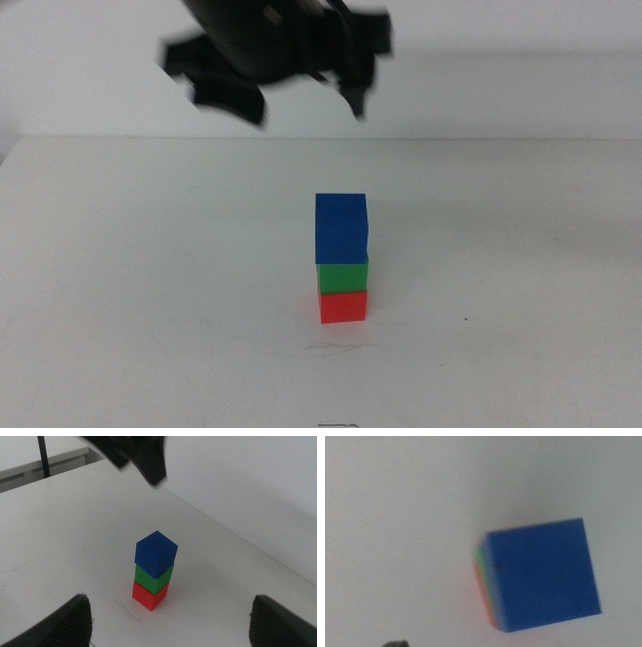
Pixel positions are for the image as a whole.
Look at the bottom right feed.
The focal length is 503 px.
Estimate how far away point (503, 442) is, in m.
0.402
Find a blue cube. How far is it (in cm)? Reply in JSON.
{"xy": [542, 571], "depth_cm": 25.9}
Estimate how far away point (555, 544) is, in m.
0.261
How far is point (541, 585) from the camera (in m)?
0.258
